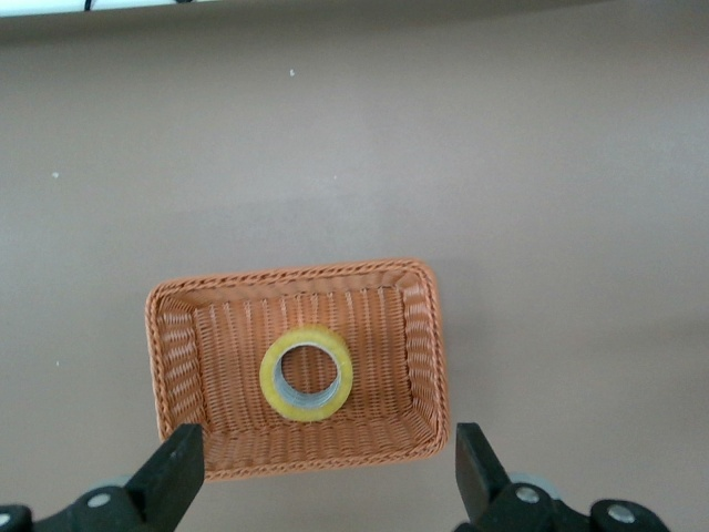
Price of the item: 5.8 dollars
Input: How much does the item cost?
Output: The item costs 5.8 dollars.
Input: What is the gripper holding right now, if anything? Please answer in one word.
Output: Nothing
Input: Could you estimate how far the surface at [41, 154] is from the camera, in millimetres? A rough figure will do. Answer in JSON.
Output: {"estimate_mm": 554}
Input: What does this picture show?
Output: It shows a roll of yellow tape in a brownish-orange woven basket on a grey surface, with two black gripper fingers at the bottom.
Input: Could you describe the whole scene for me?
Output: A rectangular woven basket sits on a plain grey surface with a roll of yellow tape lying inside it. Two dark gripper fingers reach in from the bottom edge of the picture. A bright strip shows at the top left corner.
